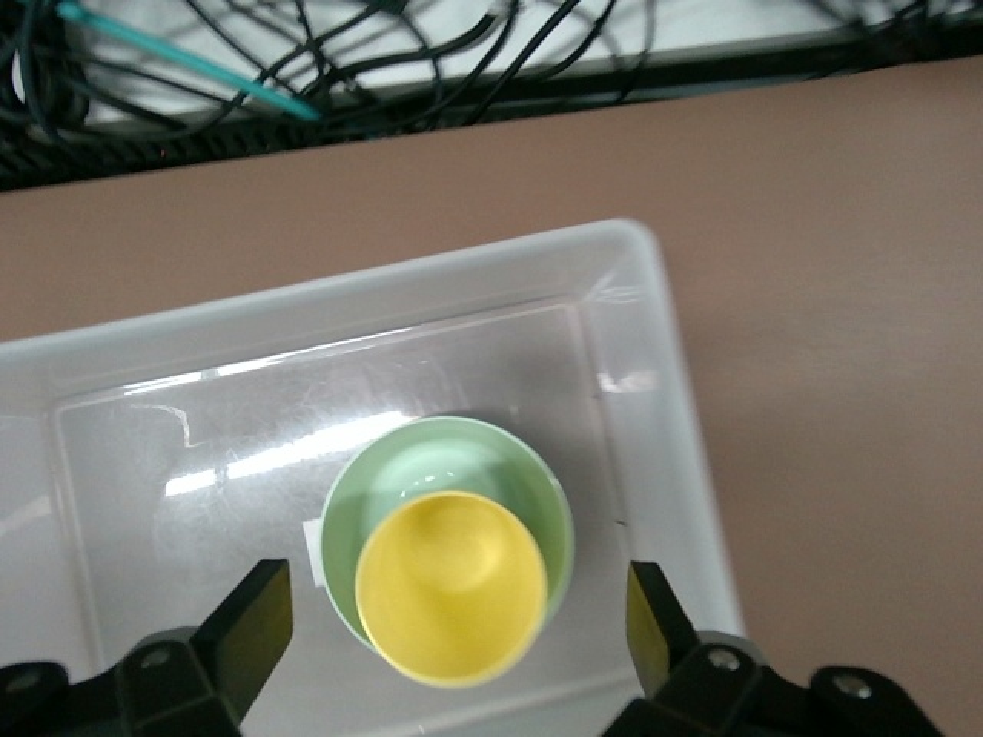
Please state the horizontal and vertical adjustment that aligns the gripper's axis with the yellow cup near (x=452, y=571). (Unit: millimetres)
Move 12 millimetres to the left and 48 millimetres down.
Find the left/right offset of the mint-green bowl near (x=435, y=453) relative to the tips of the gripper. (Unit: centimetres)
It's 2.2 centimetres to the left.
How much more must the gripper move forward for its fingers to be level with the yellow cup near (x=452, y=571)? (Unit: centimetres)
13.0 centimetres forward.
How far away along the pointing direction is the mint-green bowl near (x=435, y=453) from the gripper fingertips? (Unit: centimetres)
Approximately 15.3 centimetres.
